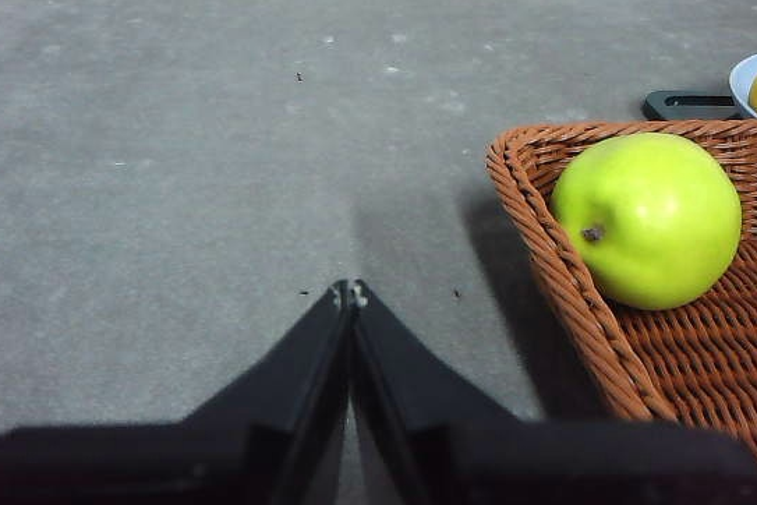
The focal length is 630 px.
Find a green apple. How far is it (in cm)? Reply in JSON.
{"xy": [647, 207], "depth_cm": 24.1}
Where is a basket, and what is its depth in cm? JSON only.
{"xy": [703, 362], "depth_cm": 25.9}
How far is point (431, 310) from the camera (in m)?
0.30
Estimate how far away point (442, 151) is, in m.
0.42
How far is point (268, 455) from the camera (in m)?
0.06
